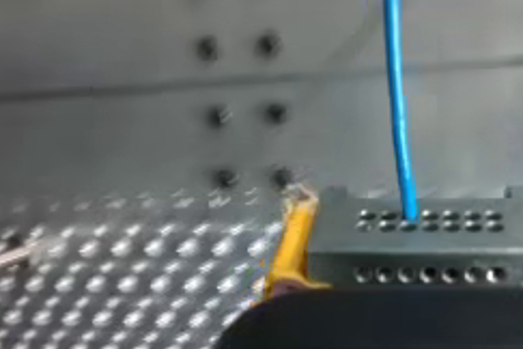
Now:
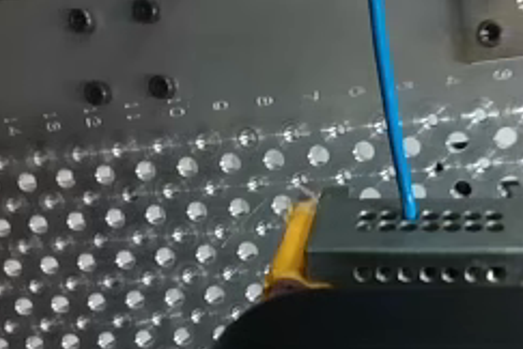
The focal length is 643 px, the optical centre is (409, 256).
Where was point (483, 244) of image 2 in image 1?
moved
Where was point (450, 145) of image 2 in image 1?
out of view
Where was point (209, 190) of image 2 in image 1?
hidden
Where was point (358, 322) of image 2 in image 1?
on the gripper
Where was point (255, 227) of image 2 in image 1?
hidden
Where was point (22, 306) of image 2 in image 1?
out of view
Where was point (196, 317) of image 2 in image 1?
out of view
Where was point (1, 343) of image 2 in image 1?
out of view
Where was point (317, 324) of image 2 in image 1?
on the gripper
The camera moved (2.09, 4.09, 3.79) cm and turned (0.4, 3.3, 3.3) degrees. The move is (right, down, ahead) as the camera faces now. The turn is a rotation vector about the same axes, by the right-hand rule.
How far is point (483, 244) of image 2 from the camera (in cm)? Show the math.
Same point in image 1: it moved, so can't triangulate
Depth by eye ≈ 11.0 cm
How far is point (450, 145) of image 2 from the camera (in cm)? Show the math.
Same point in image 1: out of view, so can't triangulate
Depth by eye ≈ 26.9 cm
